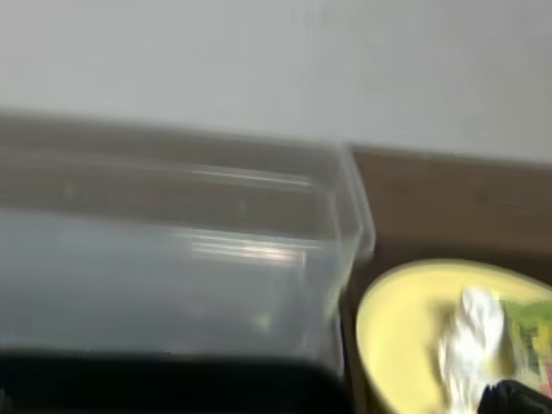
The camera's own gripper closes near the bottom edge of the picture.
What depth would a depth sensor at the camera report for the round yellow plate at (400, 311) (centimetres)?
34.5 cm.
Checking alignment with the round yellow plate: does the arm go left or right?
Right.
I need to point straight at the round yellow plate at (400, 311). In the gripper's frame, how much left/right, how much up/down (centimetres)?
10.7 cm right; 12.8 cm down.
